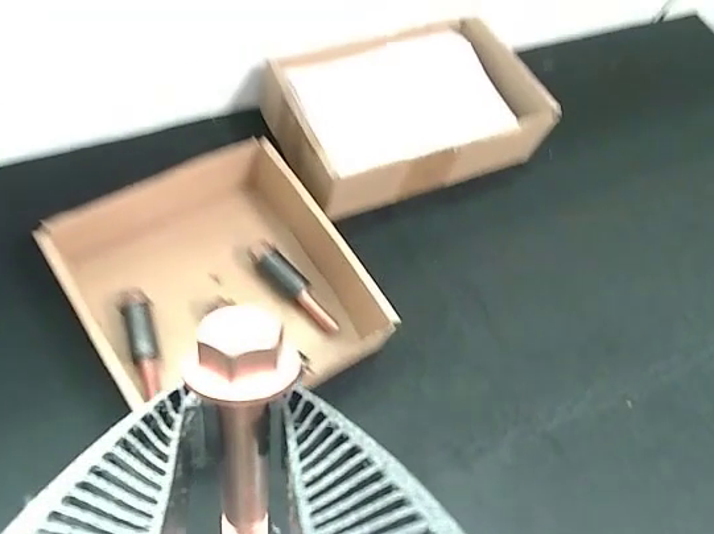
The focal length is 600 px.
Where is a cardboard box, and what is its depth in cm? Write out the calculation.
Pixel: (168, 236)
Endpoints: (97, 348), (328, 221)
Size in pixels = √((328 − 97)² + (348 − 221)²) = 264 px
Real size ≈ 17.6 cm
Distance from the camera = focal length × real size / size in pixels = 600 × 17.6 / 264 = 40.0 cm
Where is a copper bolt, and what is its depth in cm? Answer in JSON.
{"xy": [256, 352], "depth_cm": 11.5}
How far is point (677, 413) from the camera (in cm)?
42.9
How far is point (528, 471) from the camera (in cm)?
39.3
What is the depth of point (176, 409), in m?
0.12
